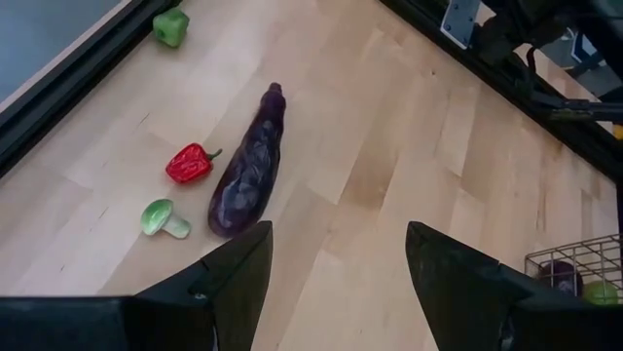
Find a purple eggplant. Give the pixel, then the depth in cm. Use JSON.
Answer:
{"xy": [247, 167], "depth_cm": 25.8}

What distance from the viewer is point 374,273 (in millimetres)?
315

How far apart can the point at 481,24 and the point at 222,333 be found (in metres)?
0.590

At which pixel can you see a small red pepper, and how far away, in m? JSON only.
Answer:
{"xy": [191, 163], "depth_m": 0.256}

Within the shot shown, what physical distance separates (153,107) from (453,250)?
0.915 ft

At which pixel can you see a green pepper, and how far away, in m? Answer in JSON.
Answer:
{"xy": [171, 25], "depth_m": 0.283}

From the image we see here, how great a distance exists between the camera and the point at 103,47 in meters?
0.263

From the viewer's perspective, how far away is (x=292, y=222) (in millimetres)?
298

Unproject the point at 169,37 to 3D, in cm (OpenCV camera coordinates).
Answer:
(-13.4, -13.1, 29.0)

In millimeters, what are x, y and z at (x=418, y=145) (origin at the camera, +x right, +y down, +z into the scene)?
(129, -41, 391)

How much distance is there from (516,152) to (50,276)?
1.824 ft

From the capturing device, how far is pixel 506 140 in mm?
464

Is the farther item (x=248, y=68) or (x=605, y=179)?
(x=605, y=179)

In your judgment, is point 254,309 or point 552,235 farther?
point 552,235

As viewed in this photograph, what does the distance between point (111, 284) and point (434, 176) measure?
0.345 metres

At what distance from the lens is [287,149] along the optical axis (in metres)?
0.319

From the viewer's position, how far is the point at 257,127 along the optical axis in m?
0.279

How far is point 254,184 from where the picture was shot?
0.837ft

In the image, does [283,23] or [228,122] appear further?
[283,23]

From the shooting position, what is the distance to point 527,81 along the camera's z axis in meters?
0.473
